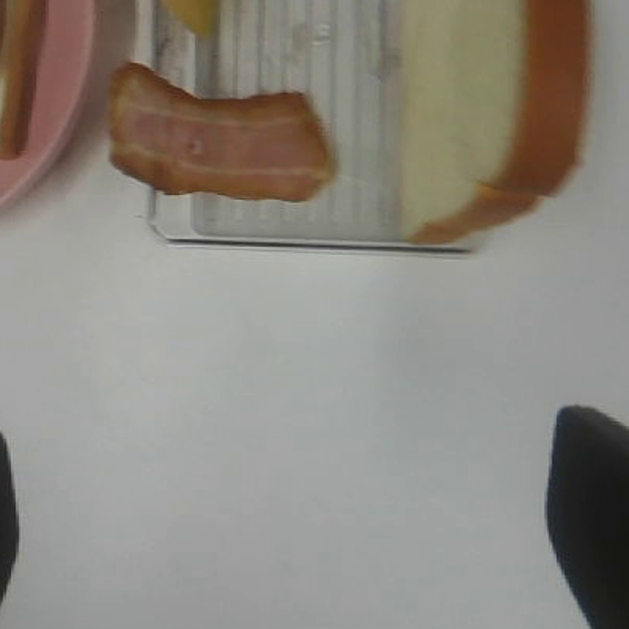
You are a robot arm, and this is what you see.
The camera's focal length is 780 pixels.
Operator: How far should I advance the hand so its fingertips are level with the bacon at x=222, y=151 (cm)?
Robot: 24.1
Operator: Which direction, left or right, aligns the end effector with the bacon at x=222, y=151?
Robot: left
